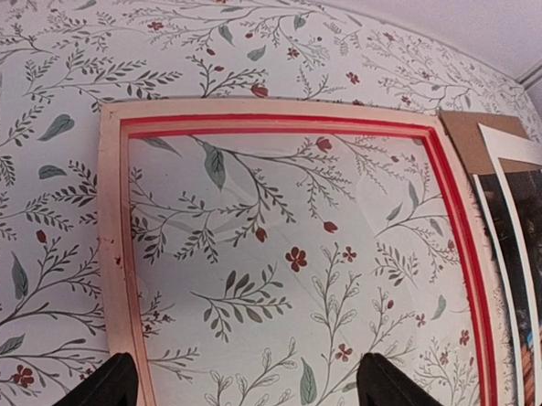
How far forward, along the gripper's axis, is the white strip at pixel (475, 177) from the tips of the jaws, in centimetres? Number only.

22.9

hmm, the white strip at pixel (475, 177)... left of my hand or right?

right

